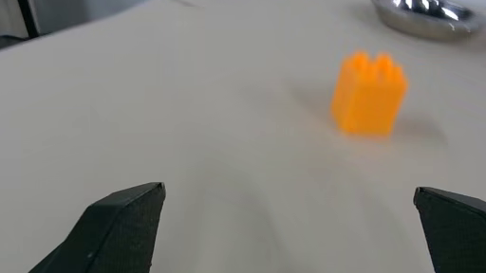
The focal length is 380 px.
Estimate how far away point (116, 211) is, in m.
0.074
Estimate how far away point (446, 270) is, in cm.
8.7
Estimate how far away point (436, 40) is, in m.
0.434
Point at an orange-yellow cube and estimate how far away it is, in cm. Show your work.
Location: (369, 94)
Opposite edges: (359, 135), (379, 54)
Size in the image = sqrt((379 - 359)**2 + (135 - 54)**2) = 83 px
Real size ~ 5.3 cm
Depth = focal length * real size / size in the image = 380 * 5.3 / 83 = 24.3 cm
